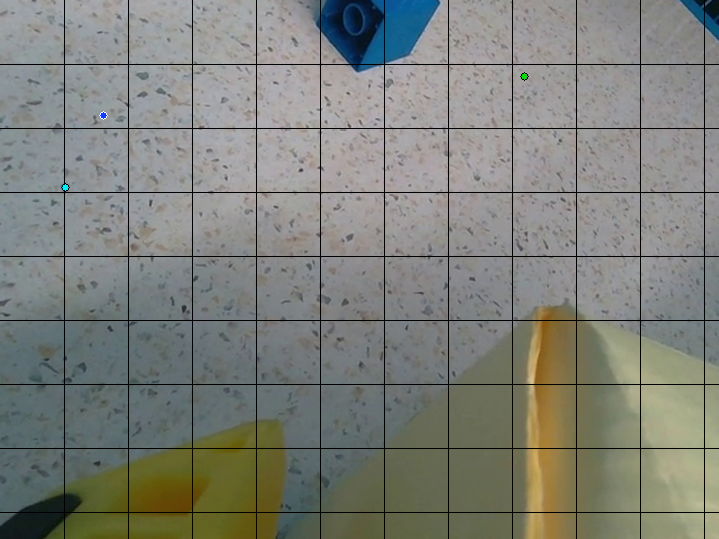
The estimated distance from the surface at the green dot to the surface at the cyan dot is 245 mm.
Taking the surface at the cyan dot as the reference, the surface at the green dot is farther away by 135 mm.
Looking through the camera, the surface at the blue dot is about 165 mm away.
